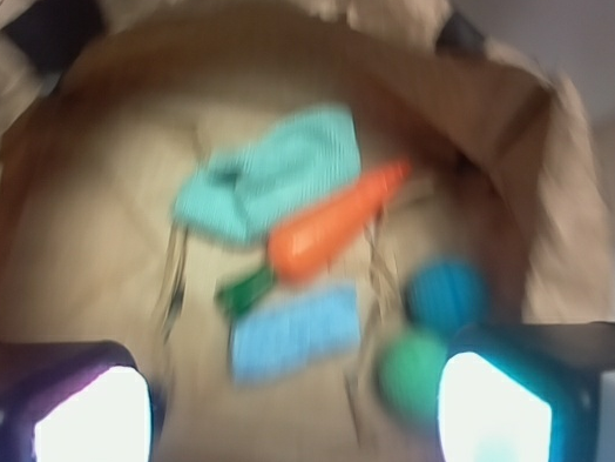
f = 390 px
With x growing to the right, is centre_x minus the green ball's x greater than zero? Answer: no
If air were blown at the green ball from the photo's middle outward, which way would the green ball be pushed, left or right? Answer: right
